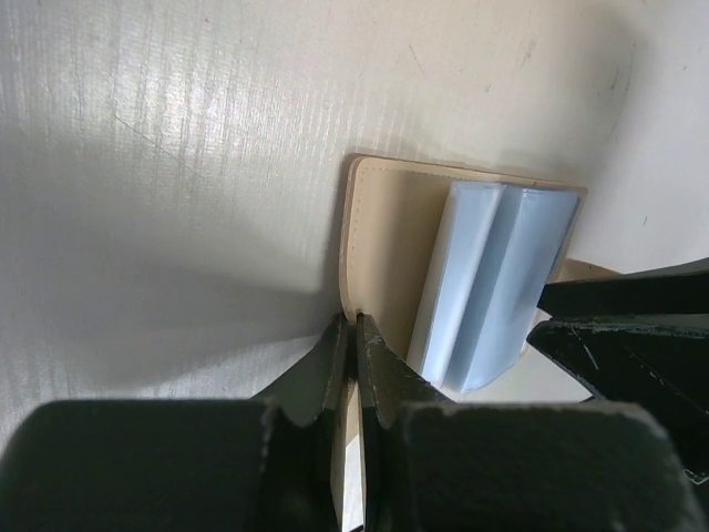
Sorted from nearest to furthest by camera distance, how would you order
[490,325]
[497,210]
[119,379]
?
[119,379]
[497,210]
[490,325]

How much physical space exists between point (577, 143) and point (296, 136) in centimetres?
15.4

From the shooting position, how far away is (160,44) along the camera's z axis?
0.282 ft

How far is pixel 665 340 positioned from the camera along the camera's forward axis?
6.42 inches

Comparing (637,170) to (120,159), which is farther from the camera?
(637,170)

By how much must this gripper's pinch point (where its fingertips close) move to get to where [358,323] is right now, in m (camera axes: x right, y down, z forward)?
(0.002, -0.002, -0.014)

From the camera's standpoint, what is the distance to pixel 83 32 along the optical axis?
7.8 centimetres

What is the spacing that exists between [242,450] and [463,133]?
14.3cm

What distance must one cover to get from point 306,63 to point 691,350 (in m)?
0.167

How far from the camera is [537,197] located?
0.178 metres

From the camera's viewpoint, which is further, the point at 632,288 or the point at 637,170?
the point at 637,170

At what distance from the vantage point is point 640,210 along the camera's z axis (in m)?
0.293

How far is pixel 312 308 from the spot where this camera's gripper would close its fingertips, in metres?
0.017

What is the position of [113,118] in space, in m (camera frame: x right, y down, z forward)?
(-0.049, -0.031, 0.086)

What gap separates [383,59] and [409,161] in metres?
0.031

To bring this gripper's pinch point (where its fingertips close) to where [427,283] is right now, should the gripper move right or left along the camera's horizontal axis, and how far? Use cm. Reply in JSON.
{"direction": "right", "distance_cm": 2.8}

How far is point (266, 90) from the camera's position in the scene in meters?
0.103

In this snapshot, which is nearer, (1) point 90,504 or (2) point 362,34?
(1) point 90,504

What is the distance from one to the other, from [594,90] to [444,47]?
0.105 metres

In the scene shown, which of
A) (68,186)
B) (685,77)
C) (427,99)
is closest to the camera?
(68,186)

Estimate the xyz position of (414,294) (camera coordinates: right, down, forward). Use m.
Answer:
(0.022, 0.008, 0.168)

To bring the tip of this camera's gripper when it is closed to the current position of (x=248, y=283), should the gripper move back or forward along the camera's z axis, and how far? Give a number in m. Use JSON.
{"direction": "back", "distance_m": 0.029}

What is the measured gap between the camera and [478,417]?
0.033m

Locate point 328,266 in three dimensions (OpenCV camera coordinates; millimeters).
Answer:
(-9, -2, 136)

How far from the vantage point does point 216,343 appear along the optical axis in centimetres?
12.1

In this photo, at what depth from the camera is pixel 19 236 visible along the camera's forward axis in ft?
0.274

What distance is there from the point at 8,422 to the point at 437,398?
0.309ft
